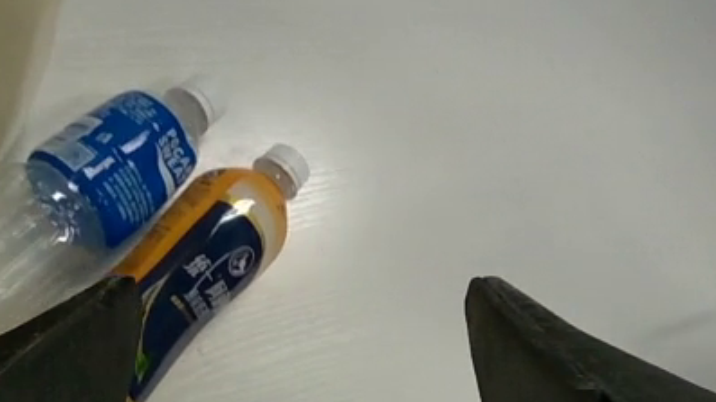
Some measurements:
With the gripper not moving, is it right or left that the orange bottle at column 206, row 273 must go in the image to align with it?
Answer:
right
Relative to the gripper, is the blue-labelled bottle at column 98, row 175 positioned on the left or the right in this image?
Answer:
left
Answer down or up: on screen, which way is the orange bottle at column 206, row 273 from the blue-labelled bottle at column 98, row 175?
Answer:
down
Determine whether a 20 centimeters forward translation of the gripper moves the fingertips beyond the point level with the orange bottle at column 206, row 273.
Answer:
Yes
